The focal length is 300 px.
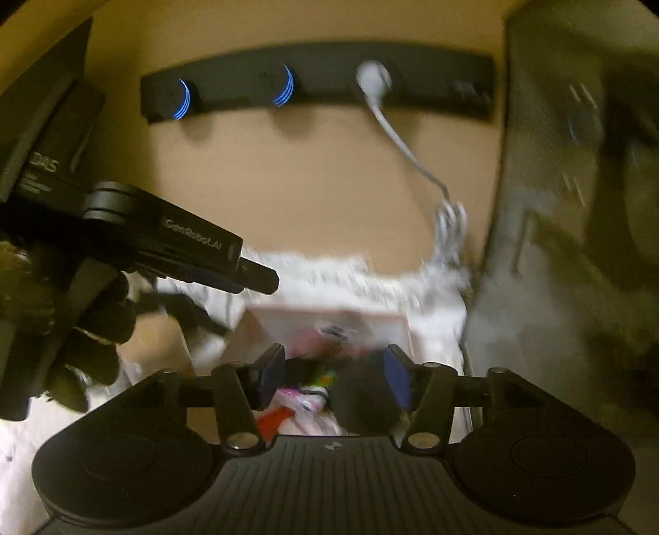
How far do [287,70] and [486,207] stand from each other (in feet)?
1.028

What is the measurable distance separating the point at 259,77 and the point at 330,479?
1.380ft

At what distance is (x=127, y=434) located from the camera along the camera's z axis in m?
0.052

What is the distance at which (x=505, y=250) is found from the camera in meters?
0.311

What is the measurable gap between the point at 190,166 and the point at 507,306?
459mm

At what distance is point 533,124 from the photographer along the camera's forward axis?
0.763 feet

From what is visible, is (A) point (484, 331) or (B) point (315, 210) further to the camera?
(B) point (315, 210)

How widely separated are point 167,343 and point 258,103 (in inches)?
12.31

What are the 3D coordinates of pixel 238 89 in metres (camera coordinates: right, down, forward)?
(-0.125, -0.255, 0.337)

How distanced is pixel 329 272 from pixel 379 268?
0.072m

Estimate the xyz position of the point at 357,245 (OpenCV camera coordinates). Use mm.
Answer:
(33, -52, 429)

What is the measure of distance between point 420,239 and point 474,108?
195 millimetres

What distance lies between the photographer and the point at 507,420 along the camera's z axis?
0.196 ft

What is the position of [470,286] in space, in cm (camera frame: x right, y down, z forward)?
(17.9, 0.5, 37.8)

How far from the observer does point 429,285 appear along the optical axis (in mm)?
386

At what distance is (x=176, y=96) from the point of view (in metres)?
0.342

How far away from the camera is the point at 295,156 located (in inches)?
15.29

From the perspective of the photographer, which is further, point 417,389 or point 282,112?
point 282,112

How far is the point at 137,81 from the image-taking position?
0.350 meters

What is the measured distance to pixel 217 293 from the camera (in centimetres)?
42.3

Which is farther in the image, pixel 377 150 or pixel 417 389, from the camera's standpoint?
pixel 377 150

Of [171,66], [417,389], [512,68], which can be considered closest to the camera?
[417,389]

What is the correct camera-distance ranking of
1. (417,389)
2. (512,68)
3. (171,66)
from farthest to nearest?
(171,66) > (512,68) > (417,389)
